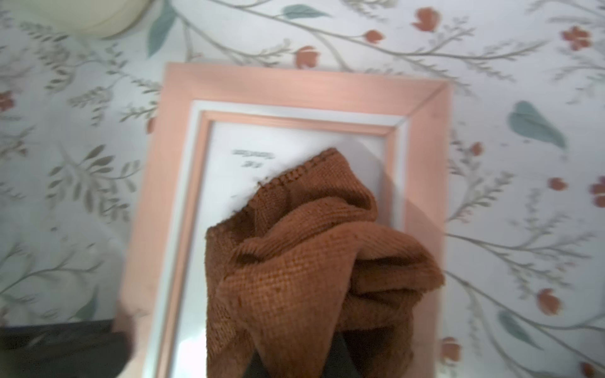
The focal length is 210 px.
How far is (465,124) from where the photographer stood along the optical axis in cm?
11.8

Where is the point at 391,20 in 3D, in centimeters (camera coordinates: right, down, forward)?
(5.6, -9.4, 12.9)

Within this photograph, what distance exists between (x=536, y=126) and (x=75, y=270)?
0.274 metres

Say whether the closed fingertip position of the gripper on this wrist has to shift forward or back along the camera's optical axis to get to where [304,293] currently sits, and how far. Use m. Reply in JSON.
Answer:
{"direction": "back", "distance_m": 0.028}

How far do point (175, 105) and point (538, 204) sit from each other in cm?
21.0

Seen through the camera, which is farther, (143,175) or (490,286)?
(143,175)

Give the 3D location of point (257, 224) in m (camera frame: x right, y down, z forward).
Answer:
(-0.022, 0.019, 0.110)

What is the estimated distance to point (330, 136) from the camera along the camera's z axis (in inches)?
4.84

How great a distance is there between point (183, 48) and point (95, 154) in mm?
84

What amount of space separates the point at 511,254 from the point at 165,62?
22.6 cm

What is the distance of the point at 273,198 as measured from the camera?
11.2cm

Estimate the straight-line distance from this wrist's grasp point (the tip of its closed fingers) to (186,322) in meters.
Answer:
0.069

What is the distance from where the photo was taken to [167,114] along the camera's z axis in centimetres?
13.1

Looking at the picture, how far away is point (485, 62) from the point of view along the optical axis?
0.400ft

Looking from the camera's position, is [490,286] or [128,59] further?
[128,59]

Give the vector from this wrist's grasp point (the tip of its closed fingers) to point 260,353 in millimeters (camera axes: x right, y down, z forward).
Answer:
(-12, -6, -36)

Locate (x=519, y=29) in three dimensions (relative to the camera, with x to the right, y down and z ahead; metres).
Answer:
(0.128, -0.085, 0.123)

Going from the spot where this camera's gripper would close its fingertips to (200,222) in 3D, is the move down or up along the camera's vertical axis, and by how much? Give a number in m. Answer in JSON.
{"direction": "up", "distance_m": 0.031}

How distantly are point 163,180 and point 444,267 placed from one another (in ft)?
0.534

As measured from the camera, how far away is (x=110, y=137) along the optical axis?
13.4cm

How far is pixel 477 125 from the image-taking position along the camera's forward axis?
0.386 feet

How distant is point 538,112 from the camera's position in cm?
11.6

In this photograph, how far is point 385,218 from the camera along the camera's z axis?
0.378 feet

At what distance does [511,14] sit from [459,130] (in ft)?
0.245
